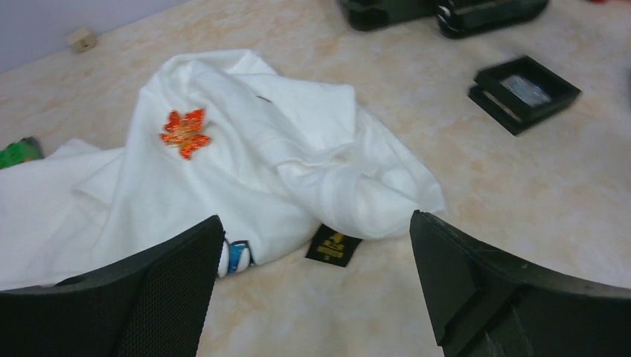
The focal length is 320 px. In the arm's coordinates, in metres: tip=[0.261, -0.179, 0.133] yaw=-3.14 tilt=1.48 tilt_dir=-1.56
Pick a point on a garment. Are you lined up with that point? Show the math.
Garment: at (303, 165)
Spot straight below the gripper: (342, 293)
Gap right in the image ≈ -0.024 m
Gap up in the image ≈ 0.085 m
Image right, in the arm's axes = (cos(yaw), sin(yaw)) = (cos(-3.14), sin(-3.14)) = (-1.000, -0.002)
Image up, in the arm's axes = (-sin(yaw), cos(yaw)) = (0.002, -1.000)
Move = gap right * image right + gap up * image up = -0.024 * (-1.000, -0.002) + 0.085 * (0.002, -1.000) = (0.024, -0.085) m
Target = tip + move = (0.261, -0.179) + (0.024, -0.085) = (0.285, -0.264) m
Length of the move = sqrt(0.024^2 + (-0.085)^2) = 0.088 m
Lined up (within 0.02 m)? 0.088 >= 0.02, so no
